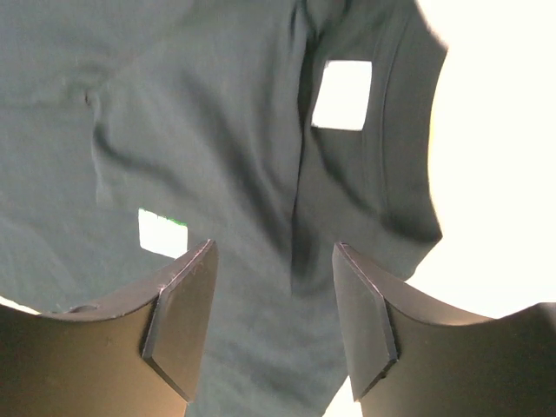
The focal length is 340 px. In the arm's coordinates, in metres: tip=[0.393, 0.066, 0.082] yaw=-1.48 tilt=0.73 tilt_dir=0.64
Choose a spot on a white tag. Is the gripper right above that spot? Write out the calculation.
White tag: at (342, 100)
Where the gripper would land: (322, 211)
Gap right in the picture ≈ 0.010 m
Gap up in the picture ≈ 0.064 m
Picture right, in the arm's axes = (cos(yaw), sin(yaw)) = (cos(-1.48), sin(-1.48)) = (0.091, -0.996)
Picture up, in the arm's axes = (-sin(yaw), cos(yaw)) = (0.996, 0.091)
Move = gap right × picture right + gap up × picture up = 0.010 × (0.091, -0.996) + 0.064 × (0.996, 0.091) = (0.065, -0.004) m
Target = tip + move = (0.393, 0.066) + (0.065, -0.004) = (0.458, 0.062) m
Length of the move = √(0.065² + (-0.004)²) = 0.065 m
Lined up (within 0.02 m)? 0.065 ≥ 0.02, so no
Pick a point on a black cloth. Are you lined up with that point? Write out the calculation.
Black cloth: at (168, 108)
Where the gripper would land: (322, 211)
Gap right in the picture ≈ -0.114 m
Gap up in the picture ≈ 0.061 m
Picture right, in the arm's axes = (cos(yaw), sin(yaw)) = (cos(-1.48), sin(-1.48)) = (0.091, -0.996)
Picture up, in the arm's axes = (-sin(yaw), cos(yaw)) = (0.996, 0.091)
Move = gap right × picture right + gap up × picture up = -0.114 × (0.091, -0.996) + 0.061 × (0.996, 0.091) = (0.050, 0.119) m
Target = tip + move = (0.393, 0.066) + (0.050, 0.119) = (0.443, 0.185) m
Length of the move = √(0.050² + 0.119²) = 0.129 m
Lined up (within 0.02 m)? 0.129 ≥ 0.02, so no
